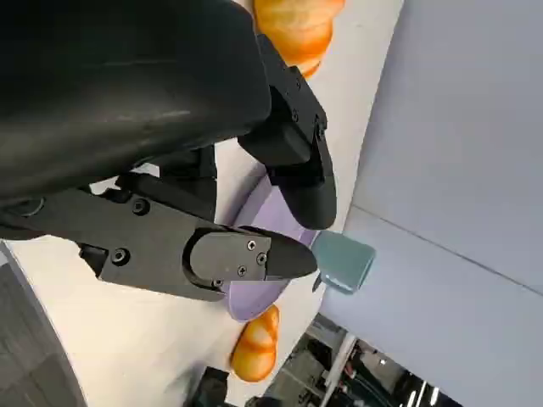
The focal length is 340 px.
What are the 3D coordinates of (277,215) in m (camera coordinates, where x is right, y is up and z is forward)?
(0.001, -0.012, 0.379)

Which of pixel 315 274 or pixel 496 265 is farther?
pixel 315 274

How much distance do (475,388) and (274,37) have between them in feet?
2.708

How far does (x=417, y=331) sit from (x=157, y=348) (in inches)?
25.39

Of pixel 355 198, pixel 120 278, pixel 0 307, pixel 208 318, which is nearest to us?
pixel 120 278

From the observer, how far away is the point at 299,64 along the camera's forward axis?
22.9 centimetres

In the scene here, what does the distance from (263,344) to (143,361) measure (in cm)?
20.3

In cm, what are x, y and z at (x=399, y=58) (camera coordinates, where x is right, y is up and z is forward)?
(19.3, 23.2, 52.1)

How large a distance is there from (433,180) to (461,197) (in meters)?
0.052

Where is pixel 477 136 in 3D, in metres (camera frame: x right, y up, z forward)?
(0.303, 0.104, 0.500)

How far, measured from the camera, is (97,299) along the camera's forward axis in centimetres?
19.8

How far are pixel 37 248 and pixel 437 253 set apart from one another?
2.083ft

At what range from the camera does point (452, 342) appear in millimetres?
693

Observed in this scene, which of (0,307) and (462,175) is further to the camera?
(0,307)

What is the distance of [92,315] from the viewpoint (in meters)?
0.200

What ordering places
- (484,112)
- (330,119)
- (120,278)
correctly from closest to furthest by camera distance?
(120,278) → (330,119) → (484,112)

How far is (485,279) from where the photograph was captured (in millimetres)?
588

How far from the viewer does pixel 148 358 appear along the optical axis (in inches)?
10.70

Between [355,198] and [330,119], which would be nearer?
[330,119]

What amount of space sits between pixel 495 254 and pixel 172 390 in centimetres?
53.5

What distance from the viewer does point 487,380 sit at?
67.9 centimetres

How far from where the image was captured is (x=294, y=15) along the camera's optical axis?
20.2 cm

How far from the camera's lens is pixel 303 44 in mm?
219
